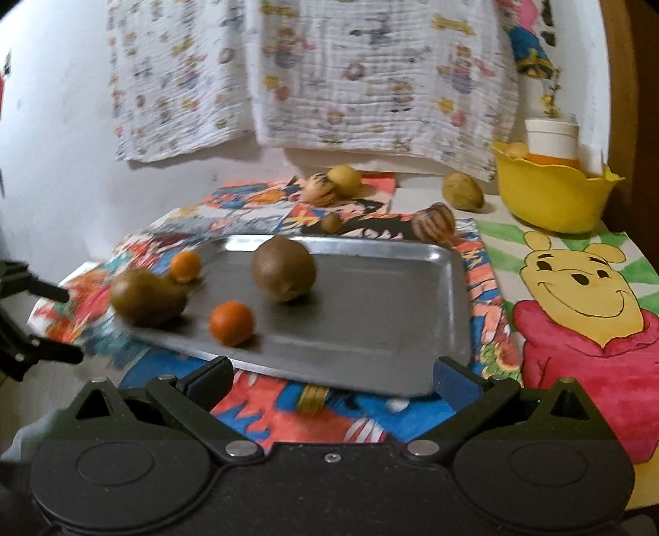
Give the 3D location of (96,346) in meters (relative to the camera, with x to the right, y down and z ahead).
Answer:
(-0.216, 0.069, 0.221)

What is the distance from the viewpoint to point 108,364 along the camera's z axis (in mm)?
201

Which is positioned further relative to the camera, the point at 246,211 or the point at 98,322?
the point at 246,211

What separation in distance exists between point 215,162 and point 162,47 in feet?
1.14

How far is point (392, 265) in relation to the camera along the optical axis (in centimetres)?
30.4

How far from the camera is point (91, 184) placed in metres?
0.84

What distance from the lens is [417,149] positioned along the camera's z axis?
488 millimetres

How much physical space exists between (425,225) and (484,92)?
0.942 feet

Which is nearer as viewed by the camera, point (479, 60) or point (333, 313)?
point (333, 313)

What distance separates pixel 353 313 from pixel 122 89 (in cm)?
87.3

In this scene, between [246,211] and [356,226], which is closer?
[356,226]

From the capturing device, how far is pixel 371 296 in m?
0.26

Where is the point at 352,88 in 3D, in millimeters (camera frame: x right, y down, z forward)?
(38, -310, 473)

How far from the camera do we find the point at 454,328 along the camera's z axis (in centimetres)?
18.9

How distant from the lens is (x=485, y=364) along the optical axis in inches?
6.18

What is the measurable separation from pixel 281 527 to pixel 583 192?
42.1 centimetres

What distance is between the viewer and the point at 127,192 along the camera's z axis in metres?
0.80

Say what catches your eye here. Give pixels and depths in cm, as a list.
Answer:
- metal tray (371, 297): 26.1 cm
- Pooh drawing (595, 297): 22.0 cm
